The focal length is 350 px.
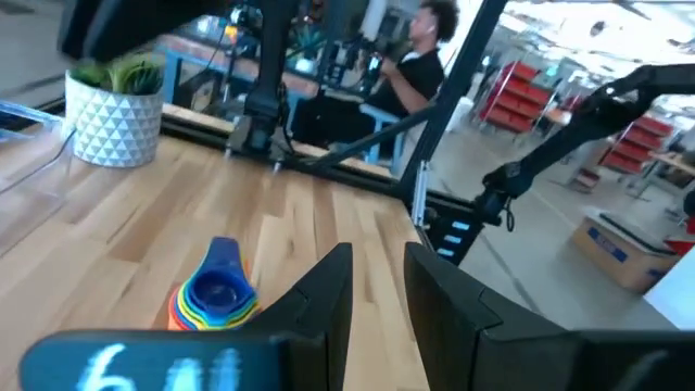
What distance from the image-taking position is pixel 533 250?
3.005 metres

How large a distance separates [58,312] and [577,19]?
5300 millimetres

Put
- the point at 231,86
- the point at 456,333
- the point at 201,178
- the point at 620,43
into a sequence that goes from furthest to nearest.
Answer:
the point at 620,43, the point at 231,86, the point at 201,178, the point at 456,333

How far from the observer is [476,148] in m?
4.340

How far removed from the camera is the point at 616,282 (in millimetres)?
3010

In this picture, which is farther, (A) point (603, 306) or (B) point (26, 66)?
(B) point (26, 66)

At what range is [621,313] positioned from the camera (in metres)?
2.563

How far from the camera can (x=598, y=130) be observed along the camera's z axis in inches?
26.87

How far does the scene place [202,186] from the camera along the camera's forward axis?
24.29 inches

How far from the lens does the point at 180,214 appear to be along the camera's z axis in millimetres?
531

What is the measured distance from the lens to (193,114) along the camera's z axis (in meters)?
0.855

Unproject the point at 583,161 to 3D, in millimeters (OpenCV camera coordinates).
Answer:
(3110, -492, 4638)

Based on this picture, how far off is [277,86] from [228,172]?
191 mm

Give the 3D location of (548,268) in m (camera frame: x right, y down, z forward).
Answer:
(1.591, 0.563, 2.791)

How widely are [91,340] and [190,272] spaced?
45.0cm

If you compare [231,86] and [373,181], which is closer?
[373,181]

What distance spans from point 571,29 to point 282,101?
4.815 metres
